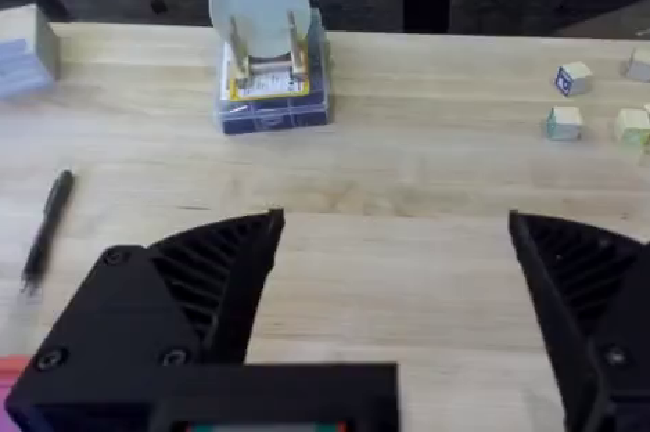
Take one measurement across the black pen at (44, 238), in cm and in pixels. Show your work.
True size ≈ 13.6 cm
Edges: (28, 288), (68, 170)
Size in pixels = √((68 − 28)² + (288 − 170)²) = 125 px
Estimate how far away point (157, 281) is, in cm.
13.0
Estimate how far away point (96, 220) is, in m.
0.535
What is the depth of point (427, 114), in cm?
63.0
